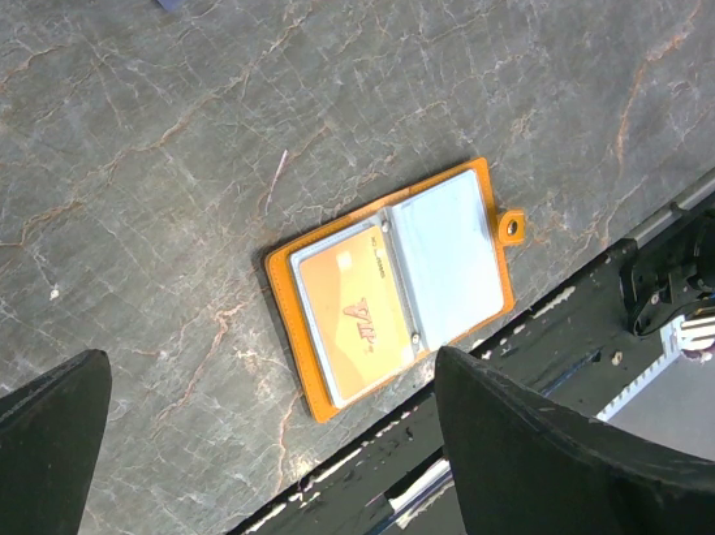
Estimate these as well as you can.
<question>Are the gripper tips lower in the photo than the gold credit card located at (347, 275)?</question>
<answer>Yes.</answer>
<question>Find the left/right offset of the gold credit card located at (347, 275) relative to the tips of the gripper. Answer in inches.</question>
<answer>Roughly 1.6 in right for the gold credit card located at (347, 275).</answer>
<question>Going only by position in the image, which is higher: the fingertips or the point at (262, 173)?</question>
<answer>The point at (262, 173) is higher in the image.</answer>
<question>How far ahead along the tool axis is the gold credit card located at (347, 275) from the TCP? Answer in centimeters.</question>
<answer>The gold credit card located at (347, 275): 11.6 cm.</answer>
